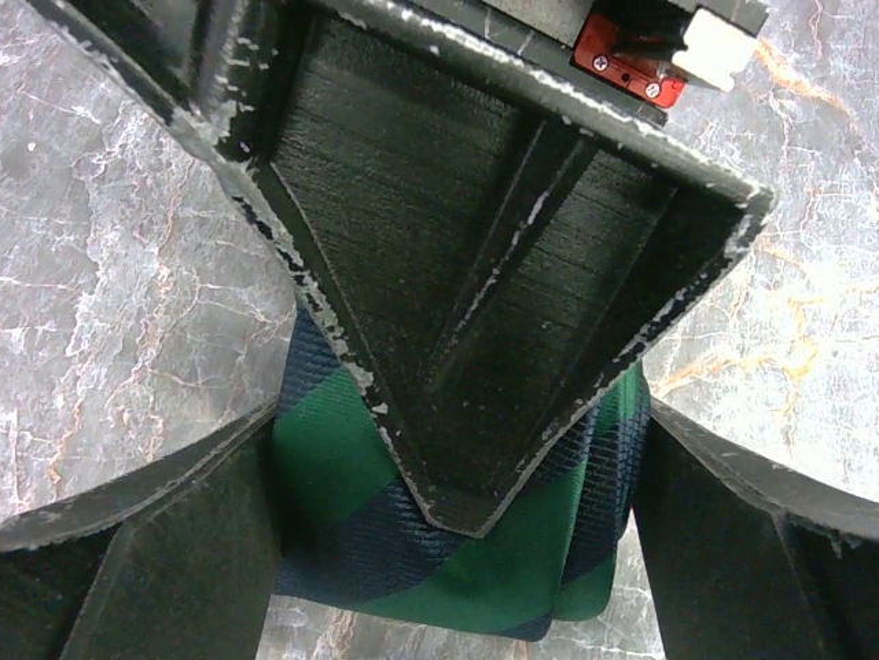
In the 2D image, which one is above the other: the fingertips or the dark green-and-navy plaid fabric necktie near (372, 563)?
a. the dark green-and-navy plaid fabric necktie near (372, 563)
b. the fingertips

b

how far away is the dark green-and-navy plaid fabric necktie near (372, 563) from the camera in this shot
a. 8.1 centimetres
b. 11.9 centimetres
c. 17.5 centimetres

b

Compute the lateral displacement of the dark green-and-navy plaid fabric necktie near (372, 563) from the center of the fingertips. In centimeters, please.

1.8 centimetres left.

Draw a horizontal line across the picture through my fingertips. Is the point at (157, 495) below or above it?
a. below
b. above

a

